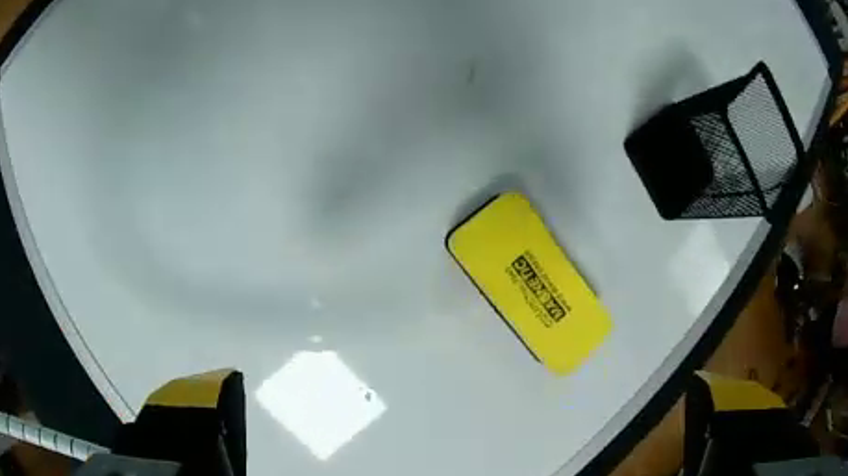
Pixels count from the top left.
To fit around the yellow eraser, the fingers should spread 5.0 centimetres.
